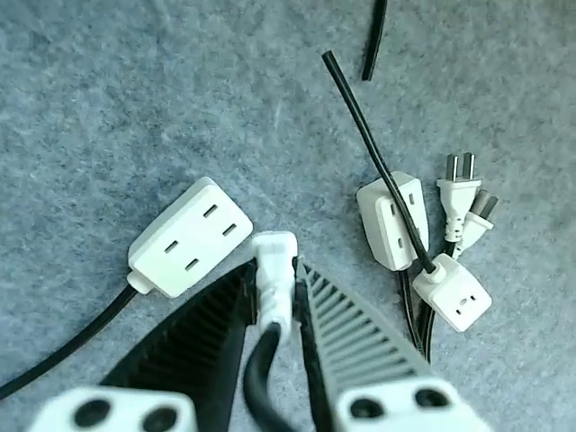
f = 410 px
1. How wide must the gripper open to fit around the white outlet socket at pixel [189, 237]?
~0.034 m.
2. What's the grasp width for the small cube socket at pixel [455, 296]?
~0.030 m.
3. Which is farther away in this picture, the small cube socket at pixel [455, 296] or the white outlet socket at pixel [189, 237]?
The small cube socket.
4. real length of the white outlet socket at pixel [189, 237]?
~0.059 m.
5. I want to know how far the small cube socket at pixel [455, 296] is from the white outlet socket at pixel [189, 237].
~0.161 m.
